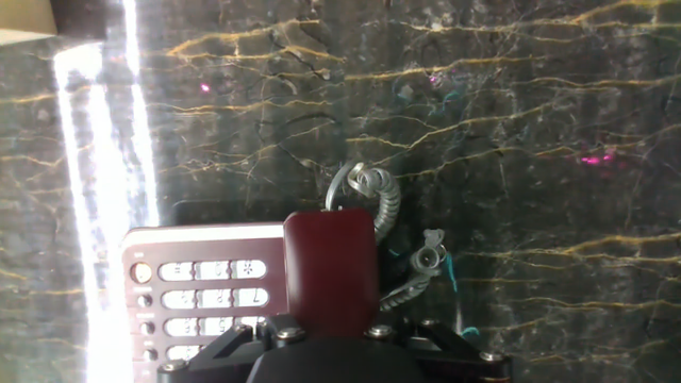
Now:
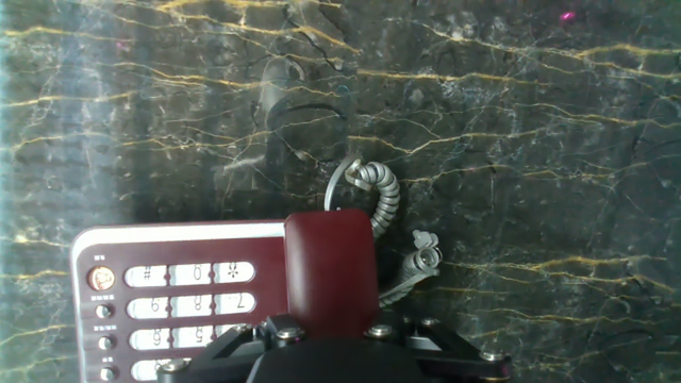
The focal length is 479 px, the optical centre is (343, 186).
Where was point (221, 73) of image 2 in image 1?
[226, 100]
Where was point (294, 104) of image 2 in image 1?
[291, 117]
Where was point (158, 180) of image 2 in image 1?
[189, 199]
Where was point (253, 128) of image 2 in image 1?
[260, 144]
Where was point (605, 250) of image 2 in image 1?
[650, 226]
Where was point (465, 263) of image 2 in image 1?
[486, 252]
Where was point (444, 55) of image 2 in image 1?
[426, 48]
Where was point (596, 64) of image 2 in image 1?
[598, 26]
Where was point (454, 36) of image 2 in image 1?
[434, 27]
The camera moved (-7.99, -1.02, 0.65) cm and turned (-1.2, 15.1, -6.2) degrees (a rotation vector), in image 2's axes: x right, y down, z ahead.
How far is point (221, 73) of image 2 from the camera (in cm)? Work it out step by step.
In image 1: (226, 100)
Lens distortion: small
With the camera's turn undone = (226, 100) rotated by (1.2, -15.1, 6.2) degrees = (91, 59)
Disparity in x = 91 − 221 = -130 px
Pixels from centre = 91 − 343 = -252 px
Depth = (focal length × move right − pixels from centre × move ahead) / disparity = (479 × (-7.99) − (-252) × 0.65) / (-130) = (-3827.21 − (-163.8)) / (-130) = -3663.41 / (-130) = 28.2 cm
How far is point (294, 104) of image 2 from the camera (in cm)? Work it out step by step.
In image 1: (291, 117)
Lens distortion: small
With the camera's turn undone = (291, 117) rotated by (1.2, -15.1, 6.2) degrees = (165, 89)
Disparity in x = 165 − 294 = -129 px
Pixels from centre = 165 − 343 = -178 px
Depth = (focal length × move right − pixels from centre × move ahead) / disparity = (479 × (-7.99) − (-178) × 0.65) / (-129) = (-3827.21 − (-115.7)) / (-129) = -3711.51 / (-129) = 28.8 cm
